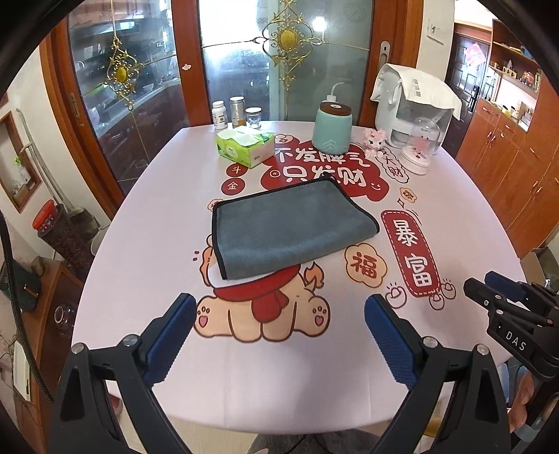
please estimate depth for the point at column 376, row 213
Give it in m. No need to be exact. 0.44m
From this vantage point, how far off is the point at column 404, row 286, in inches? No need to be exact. 13in
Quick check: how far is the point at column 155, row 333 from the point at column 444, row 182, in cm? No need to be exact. 79cm
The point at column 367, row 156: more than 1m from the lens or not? no
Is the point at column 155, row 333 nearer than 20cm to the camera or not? yes
